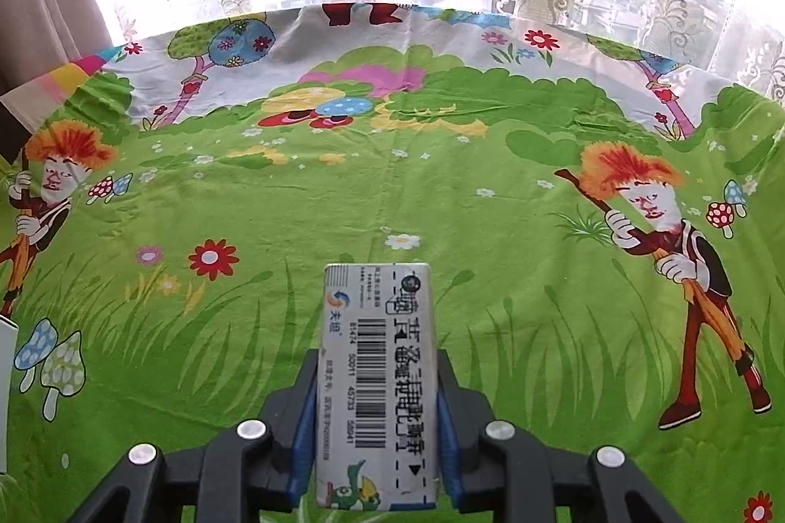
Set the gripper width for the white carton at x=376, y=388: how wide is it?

3.2 centimeters.

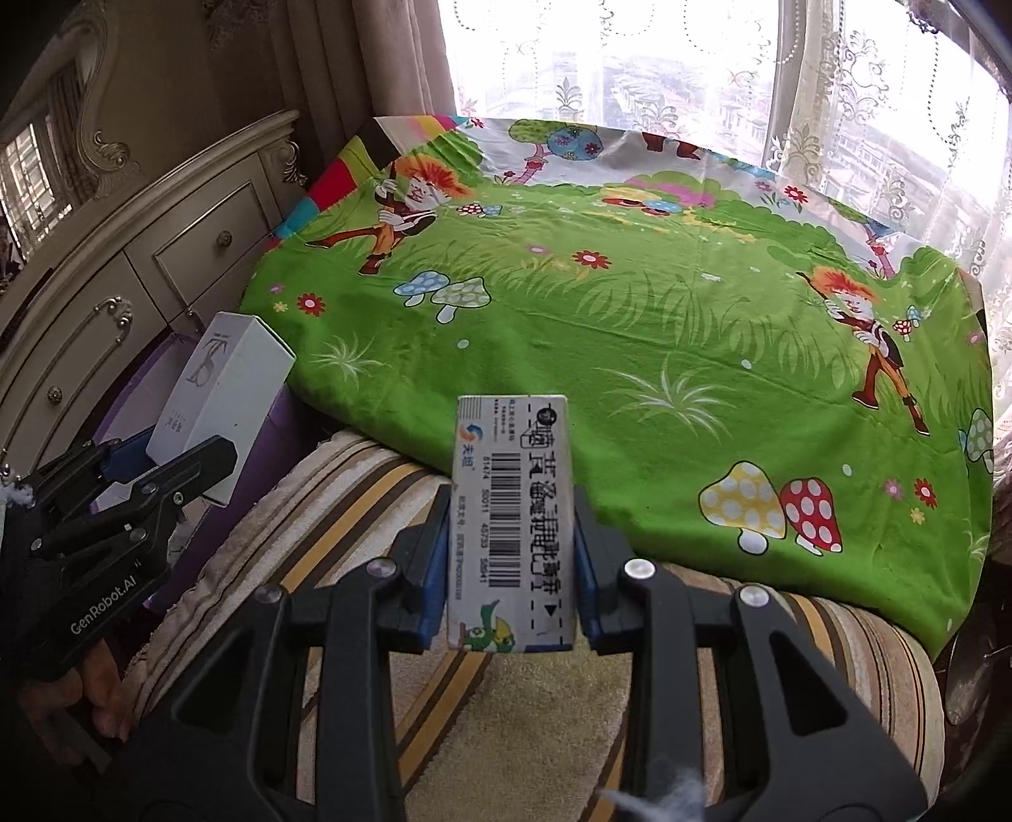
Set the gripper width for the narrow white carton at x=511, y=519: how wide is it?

3.2 centimeters.

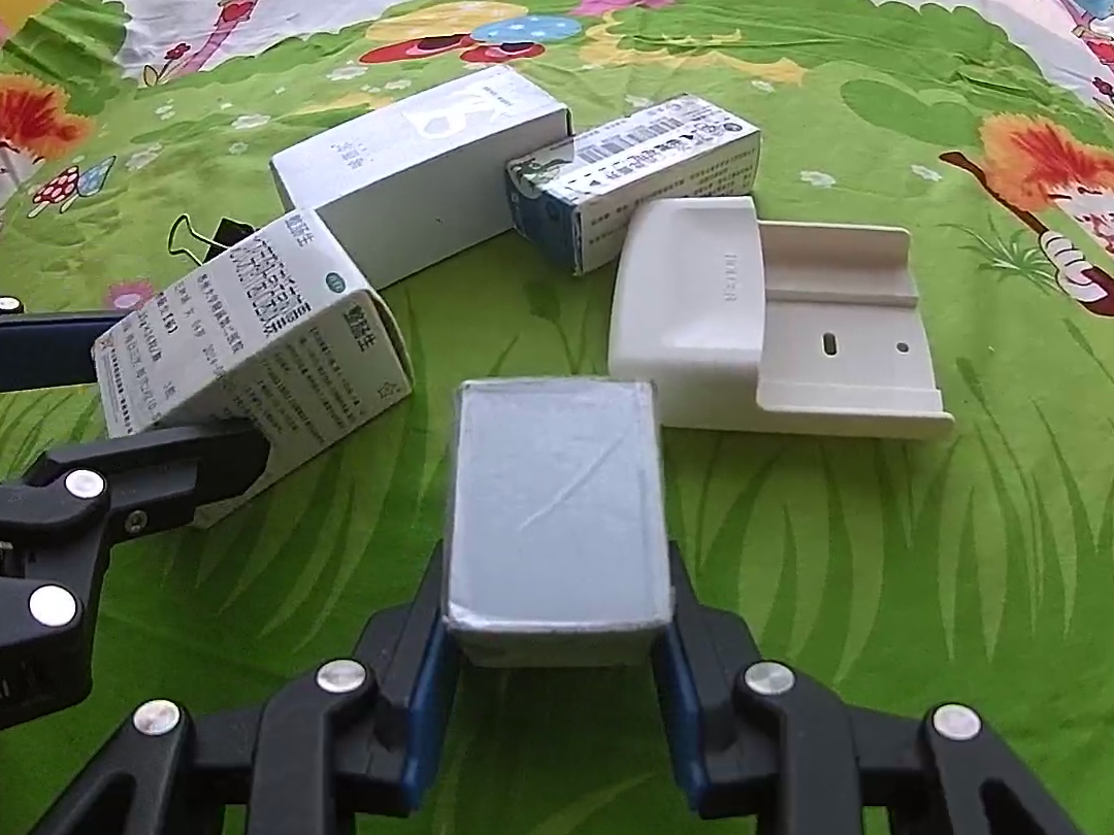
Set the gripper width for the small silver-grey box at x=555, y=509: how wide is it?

3.3 centimeters.

